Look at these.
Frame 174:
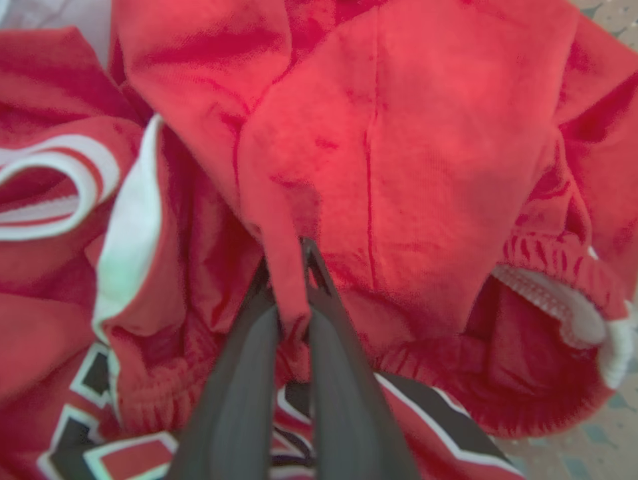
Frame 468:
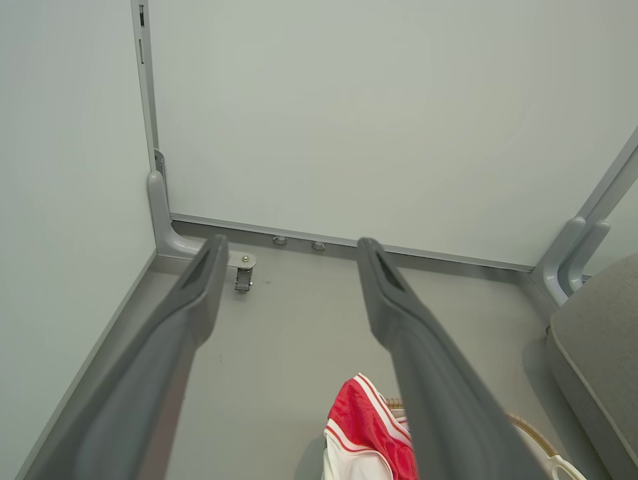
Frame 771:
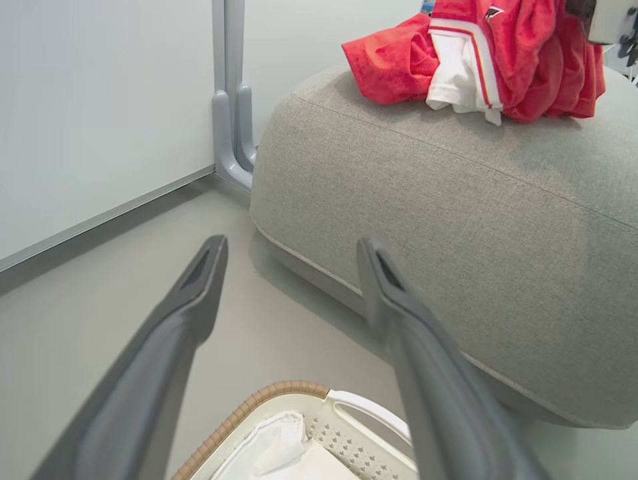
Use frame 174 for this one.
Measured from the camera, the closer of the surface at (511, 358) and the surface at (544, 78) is the surface at (544, 78).
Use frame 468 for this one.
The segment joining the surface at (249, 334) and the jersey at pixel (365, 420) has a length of 29.4 cm.
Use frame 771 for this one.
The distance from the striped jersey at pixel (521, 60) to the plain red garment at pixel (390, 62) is 11.6 cm.
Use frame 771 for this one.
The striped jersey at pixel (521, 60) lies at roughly 30.4 cm from the camera.
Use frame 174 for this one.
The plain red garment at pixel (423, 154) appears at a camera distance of 9.7 cm.
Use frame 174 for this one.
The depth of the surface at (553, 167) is 10.5 cm.
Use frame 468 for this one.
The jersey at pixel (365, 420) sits 36.9 cm from the camera.
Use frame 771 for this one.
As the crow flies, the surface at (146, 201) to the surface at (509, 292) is 57.5 cm.
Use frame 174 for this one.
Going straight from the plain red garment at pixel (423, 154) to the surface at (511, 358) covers 7.7 cm.
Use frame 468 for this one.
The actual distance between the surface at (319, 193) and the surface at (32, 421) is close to 57.2 cm.
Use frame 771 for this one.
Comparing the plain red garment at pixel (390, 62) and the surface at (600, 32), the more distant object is the plain red garment at pixel (390, 62).
